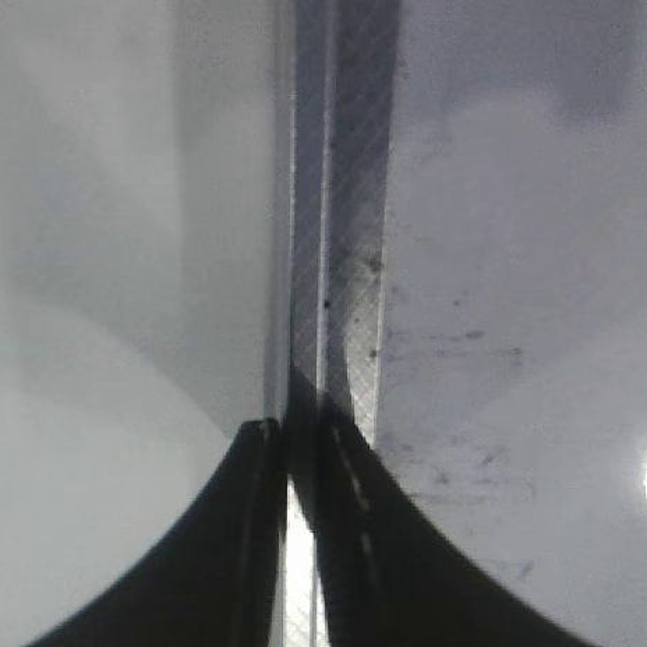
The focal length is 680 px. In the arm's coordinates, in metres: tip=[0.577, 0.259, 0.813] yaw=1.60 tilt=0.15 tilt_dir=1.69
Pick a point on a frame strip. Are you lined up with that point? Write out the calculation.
Frame strip: at (349, 257)
Where the gripper would land: (295, 461)
Error right in the image ≈ 0.008 m
Error up in the image ≈ 0.040 m
Image right, in the arm's axes = (cos(yaw), sin(yaw)) = (cos(1.60), sin(1.60)) = (-0.029, 1.000)
Image up, in the arm's axes = (-sin(yaw), cos(yaw)) = (-1.000, -0.029)
Move = error right * image right + error up * image up = 0.008 * (-0.029, 1.000) + 0.040 * (-1.000, -0.029) = (-0.040, 0.007) m
Target = tip + move = (0.577, 0.259) + (-0.040, 0.007) = (0.537, 0.266) m
Length of the move = sqrt((-0.040)^2 + 0.007^2) = 0.041 m
Lined up (within 0.02 m)? 0.041 >= 0.02, so no
